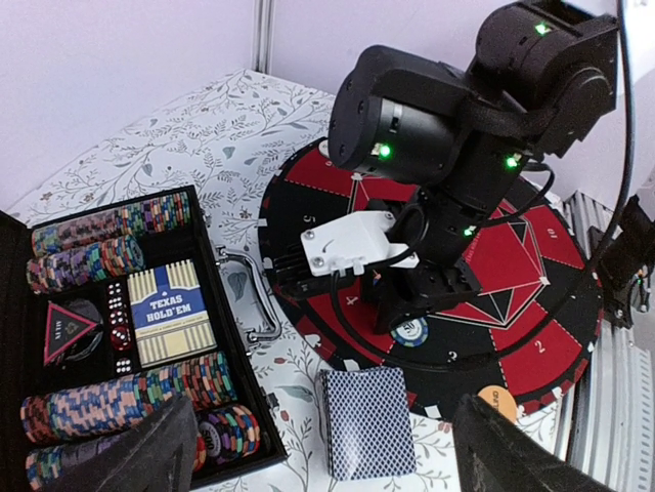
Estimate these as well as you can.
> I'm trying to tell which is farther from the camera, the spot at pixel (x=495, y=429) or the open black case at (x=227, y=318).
The open black case at (x=227, y=318)
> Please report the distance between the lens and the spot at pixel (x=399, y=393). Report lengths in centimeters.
Approx. 24.6 cm
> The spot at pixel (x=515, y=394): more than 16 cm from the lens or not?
Yes
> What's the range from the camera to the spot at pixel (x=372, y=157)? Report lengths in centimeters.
Approx. 16.8 cm
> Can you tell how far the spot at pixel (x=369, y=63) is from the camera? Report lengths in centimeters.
Approx. 16.1 cm
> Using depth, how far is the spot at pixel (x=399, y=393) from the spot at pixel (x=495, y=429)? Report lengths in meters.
Approx. 0.190 m
